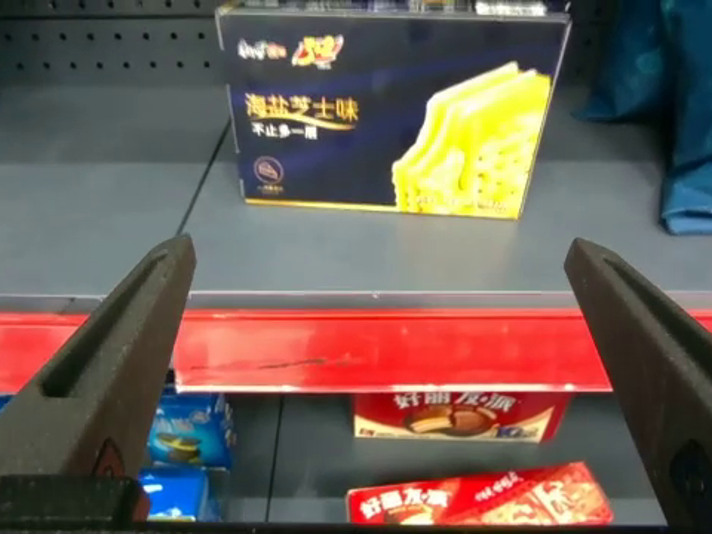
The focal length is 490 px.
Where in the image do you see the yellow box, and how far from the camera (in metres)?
(395, 126), 0.265 metres

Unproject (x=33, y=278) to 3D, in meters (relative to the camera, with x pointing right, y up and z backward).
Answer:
(-0.166, -0.006, -0.245)

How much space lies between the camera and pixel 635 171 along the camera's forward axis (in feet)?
1.144

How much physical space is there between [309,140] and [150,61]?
26.7 cm

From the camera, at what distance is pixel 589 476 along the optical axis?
19.76 inches

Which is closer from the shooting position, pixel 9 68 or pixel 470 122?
pixel 470 122

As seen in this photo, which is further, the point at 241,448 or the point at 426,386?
the point at 241,448

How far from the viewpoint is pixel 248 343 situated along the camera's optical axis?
0.793 feet

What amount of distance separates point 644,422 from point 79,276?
252 mm

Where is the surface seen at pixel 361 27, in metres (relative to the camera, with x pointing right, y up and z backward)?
(0.002, 0.116, -0.234)

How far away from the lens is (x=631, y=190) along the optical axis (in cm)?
32.7

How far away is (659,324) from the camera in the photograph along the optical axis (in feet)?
0.309

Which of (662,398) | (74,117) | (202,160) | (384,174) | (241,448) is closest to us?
(662,398)

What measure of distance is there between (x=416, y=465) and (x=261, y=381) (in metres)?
0.446

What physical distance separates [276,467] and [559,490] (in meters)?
0.338

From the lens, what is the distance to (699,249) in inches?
10.76

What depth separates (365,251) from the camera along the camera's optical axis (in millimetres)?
270

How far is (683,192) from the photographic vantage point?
11.33 inches
